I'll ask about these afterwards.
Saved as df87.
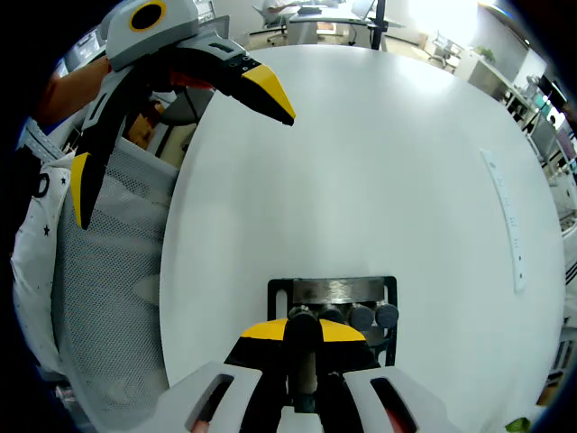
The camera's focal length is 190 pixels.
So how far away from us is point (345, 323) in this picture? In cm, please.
12.4 cm
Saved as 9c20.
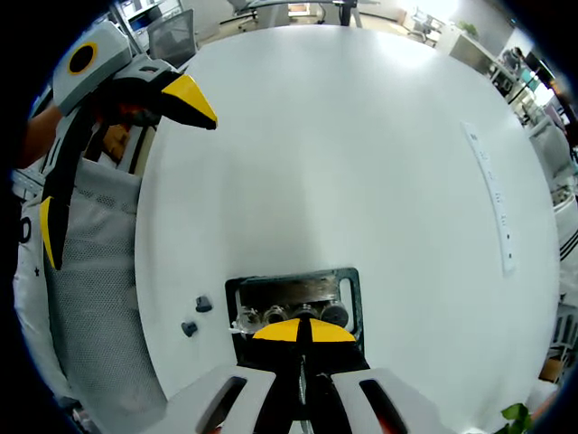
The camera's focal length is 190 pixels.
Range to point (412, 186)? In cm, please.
20.3 cm
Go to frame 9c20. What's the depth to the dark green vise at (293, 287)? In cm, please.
14.4 cm
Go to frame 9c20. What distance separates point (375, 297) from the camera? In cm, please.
18.1 cm
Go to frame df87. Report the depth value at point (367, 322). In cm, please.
12.0 cm
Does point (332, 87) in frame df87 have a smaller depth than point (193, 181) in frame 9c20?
nope
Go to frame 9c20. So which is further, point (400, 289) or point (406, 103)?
point (406, 103)
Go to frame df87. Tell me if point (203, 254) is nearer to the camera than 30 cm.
yep
